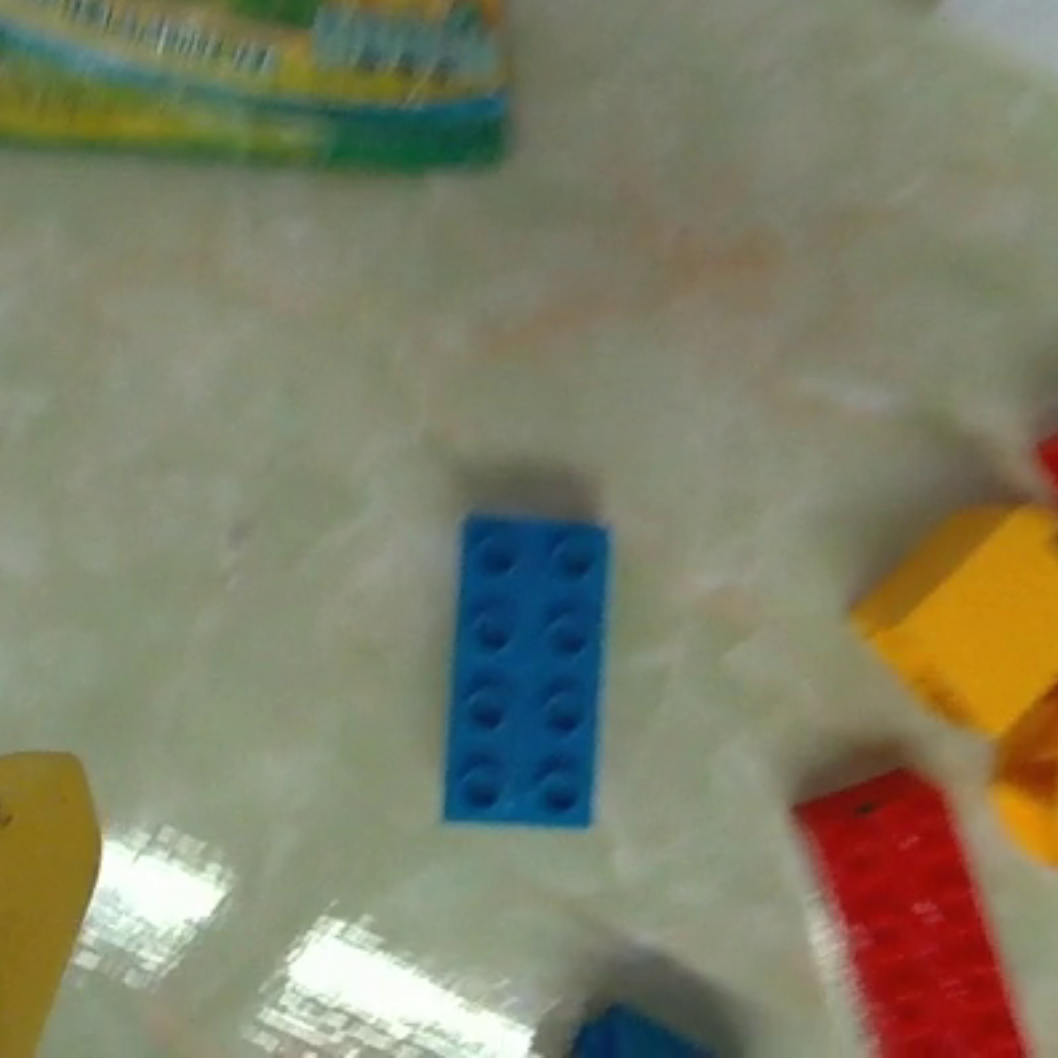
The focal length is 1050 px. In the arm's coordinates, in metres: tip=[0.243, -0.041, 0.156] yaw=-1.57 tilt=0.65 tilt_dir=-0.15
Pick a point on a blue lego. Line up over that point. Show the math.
Blue lego: pixel (534, 576)
Going straight down, the gripper lands at: (517, 637)
Offset right in the image ~ 0.003 m
Offset up in the image ~ 0.012 m
Image right, in the arm's axes = (cos(yaw), sin(yaw)) = (cos(-1.57), sin(-1.57)) = (0.001, -1.000)
Image up, in the arm's axes = (-sin(yaw), cos(yaw)) = (1.000, 0.001)
Move = offset right * image right + offset up * image up = 0.003 * (0.001, -1.000) + 0.012 * (1.000, 0.001) = (0.012, -0.003) m
Target = tip + move = (0.243, -0.041) + (0.012, -0.003) = (0.255, -0.044) m
Length of the move = sqrt(0.012**2 + (-0.003)**2) = 0.012 m
Lined up already (within 0.02 m)? 0.012 < 0.02, so yes
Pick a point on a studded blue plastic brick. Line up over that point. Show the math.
Studded blue plastic brick: pixel (622, 1024)
Going straight down, the gripper lands at: (517, 637)
Offset right in the image ~ 0.024 m
Offset up in the image ~ -0.082 m
Image right, in the arm's axes = (cos(yaw), sin(yaw)) = (cos(-1.57), sin(-1.57)) = (0.001, -1.000)
Image up, in the arm's axes = (-sin(yaw), cos(yaw)) = (1.000, 0.001)
Move = offset right * image right + offset up * image up = 0.024 * (0.001, -1.000) + (-0.082) * (1.000, 0.001) = (-0.082, -0.024) m
Target = tip + move = (0.243, -0.041) + (-0.082, -0.024) = (0.161, -0.065) m
Length of the move = sqrt((-0.082)**2 + (-0.024)**2) = 0.085 m
Lined up already (within 0.02 m)? 0.085 >= 0.02, so no
